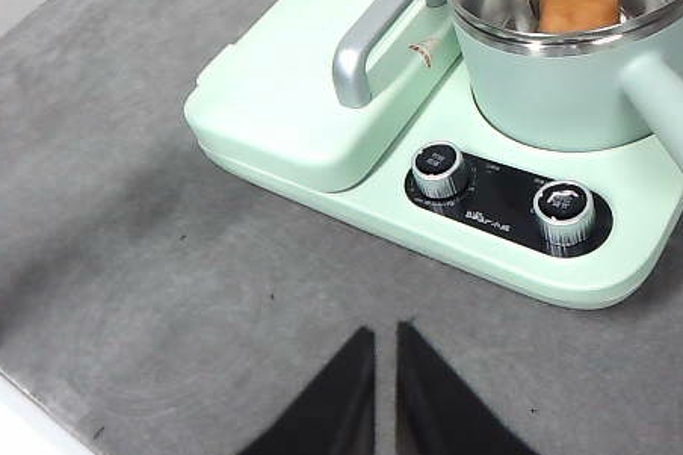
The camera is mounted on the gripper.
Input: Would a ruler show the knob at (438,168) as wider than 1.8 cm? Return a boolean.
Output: True
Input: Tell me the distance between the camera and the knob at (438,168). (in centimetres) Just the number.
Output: 42.0
